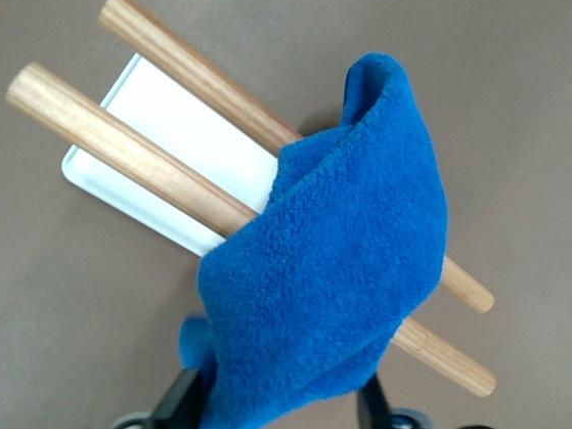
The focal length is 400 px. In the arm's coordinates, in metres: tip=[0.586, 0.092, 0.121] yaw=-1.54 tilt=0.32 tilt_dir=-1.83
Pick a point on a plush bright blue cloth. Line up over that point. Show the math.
Plush bright blue cloth: at (309, 292)
Where the gripper would land: (235, 294)
Error right in the picture ≈ 0.004 m
Error up in the picture ≈ 0.050 m
Picture right, in the arm's axes = (cos(yaw), sin(yaw)) = (cos(-1.54), sin(-1.54)) = (0.031, -1.000)
Picture up, in the arm's axes = (-sin(yaw), cos(yaw)) = (1.000, 0.031)
Move = error right × picture right + error up × picture up = 0.004 × (0.031, -1.000) + 0.050 × (1.000, 0.031) = (0.050, -0.002) m
Target = tip + move = (0.586, 0.092) + (0.050, -0.002) = (0.636, 0.090) m
Length of the move = √(0.050² + (-0.002)²) = 0.050 m
Already lined up (within 0.02 m)? 0.050 ≥ 0.02, so no
